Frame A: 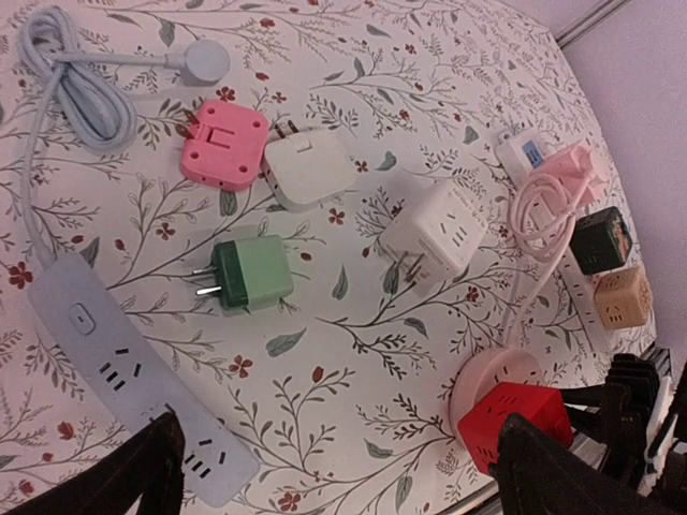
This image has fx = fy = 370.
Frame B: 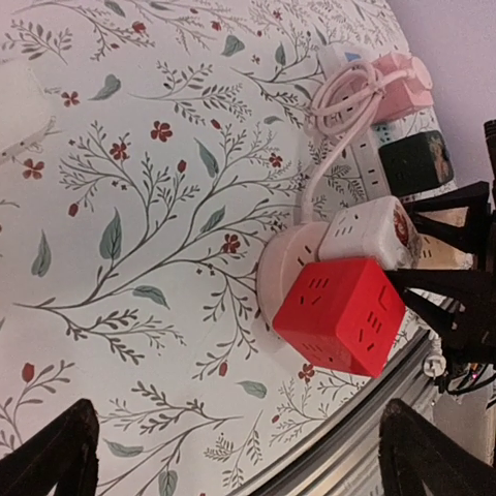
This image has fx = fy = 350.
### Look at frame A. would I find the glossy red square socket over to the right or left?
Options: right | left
left

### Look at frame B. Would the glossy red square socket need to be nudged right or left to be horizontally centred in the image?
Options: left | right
left

